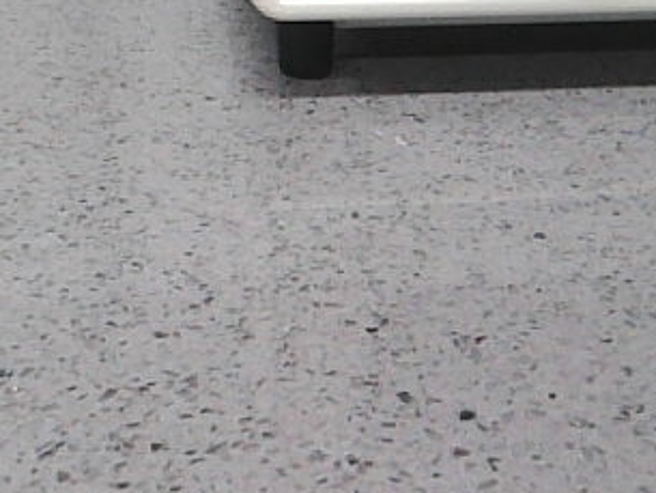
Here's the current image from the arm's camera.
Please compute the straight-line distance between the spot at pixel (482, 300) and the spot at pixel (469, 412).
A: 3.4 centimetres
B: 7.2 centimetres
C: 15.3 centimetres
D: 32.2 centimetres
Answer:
A: 3.4 centimetres
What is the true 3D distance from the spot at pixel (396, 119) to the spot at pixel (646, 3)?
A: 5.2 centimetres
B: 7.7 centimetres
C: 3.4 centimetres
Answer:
B: 7.7 centimetres
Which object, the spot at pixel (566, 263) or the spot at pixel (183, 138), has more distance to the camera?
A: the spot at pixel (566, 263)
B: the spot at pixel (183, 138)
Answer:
B: the spot at pixel (183, 138)
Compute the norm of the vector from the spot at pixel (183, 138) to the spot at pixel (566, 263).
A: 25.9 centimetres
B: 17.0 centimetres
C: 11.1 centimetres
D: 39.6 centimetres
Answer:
C: 11.1 centimetres
